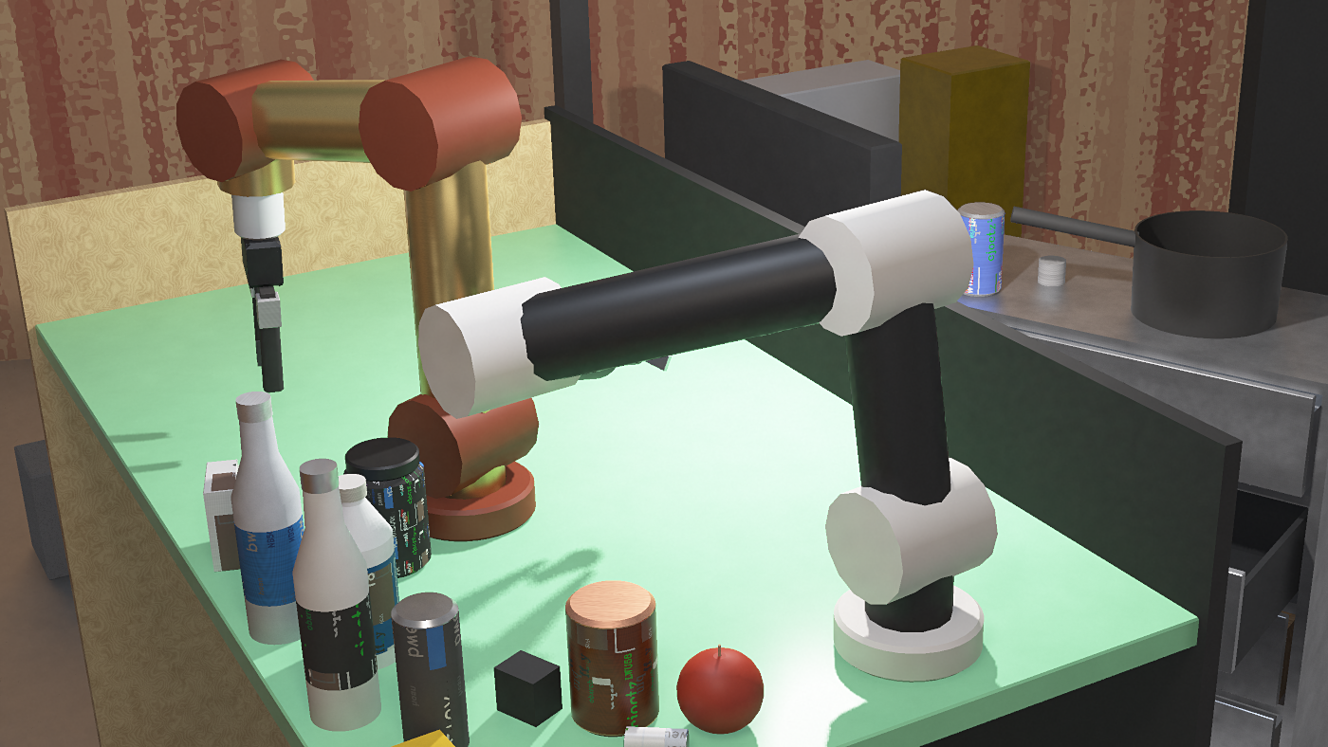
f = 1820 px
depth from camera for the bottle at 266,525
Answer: approx. 1.60 m
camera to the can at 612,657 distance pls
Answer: approx. 1.46 m
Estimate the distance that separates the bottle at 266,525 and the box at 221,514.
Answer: approx. 0.17 m
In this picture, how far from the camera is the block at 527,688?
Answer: approx. 1.50 m
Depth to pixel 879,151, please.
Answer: approx. 2.85 m
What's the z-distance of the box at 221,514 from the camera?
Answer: approx. 1.75 m
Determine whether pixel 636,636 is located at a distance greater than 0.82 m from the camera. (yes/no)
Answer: yes
